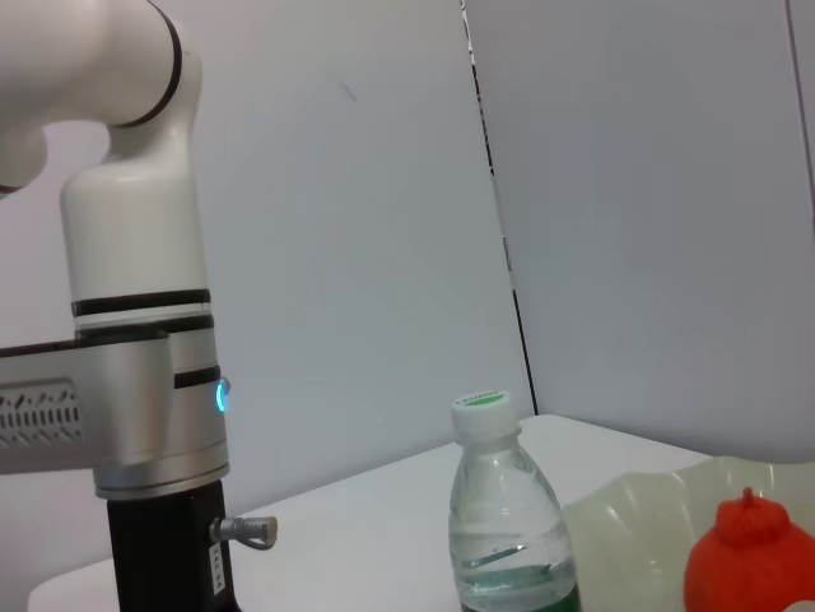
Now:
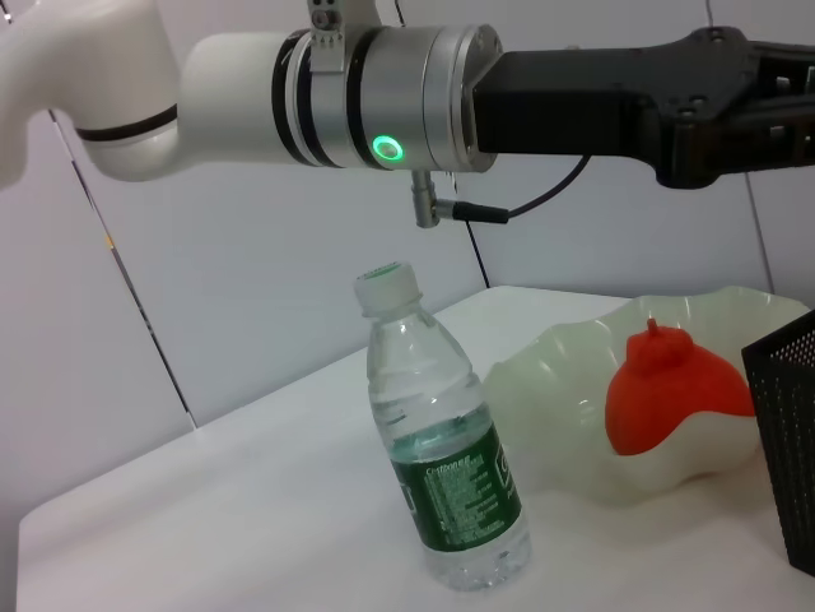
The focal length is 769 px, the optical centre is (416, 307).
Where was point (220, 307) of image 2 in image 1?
[269, 396]
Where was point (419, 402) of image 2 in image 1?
[503, 542]
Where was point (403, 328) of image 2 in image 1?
[495, 462]
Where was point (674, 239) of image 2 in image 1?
[749, 396]
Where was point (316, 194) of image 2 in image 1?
[381, 296]
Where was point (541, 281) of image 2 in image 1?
[596, 415]
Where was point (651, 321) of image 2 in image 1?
[747, 490]
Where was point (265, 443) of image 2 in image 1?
[297, 547]
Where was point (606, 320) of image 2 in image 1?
[683, 474]
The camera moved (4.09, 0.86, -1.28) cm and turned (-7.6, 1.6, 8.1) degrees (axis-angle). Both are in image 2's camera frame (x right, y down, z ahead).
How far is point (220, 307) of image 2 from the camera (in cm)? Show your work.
In image 1: (269, 396)
Lens distortion: small
With the camera's turn undone = (269, 396) rotated by (7.6, -1.6, -8.1) degrees = (255, 315)
Parallax in x = 255 - 220 = 35 px
Pixels from centre = 255 - 416 = -161 px
Depth = (focal length * move right - pixels from centre * move ahead) / parallax = (769 * 4.09 - (-161) * (-1.28)) / 35 = (3145.21 - 206.08) / 35 = 2939.13 / 35 = 84.0 cm
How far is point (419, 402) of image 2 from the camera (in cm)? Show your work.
In image 1: (503, 542)
Lens distortion: small
With the camera's turn undone = (503, 542) rotated by (7.6, -1.6, -8.1) degrees = (503, 422)
Parallax in x = 503 - 419 = 84 px
Pixels from centre = 503 - 416 = 87 px
Depth = (focal length * move right - pixels from centre * move ahead) / parallax = (769 * 4.09 - 87 * (-1.28)) / 84 = (3145.21 - (-111.36)) / 84 = 3256.57 / 84 = 38.8 cm
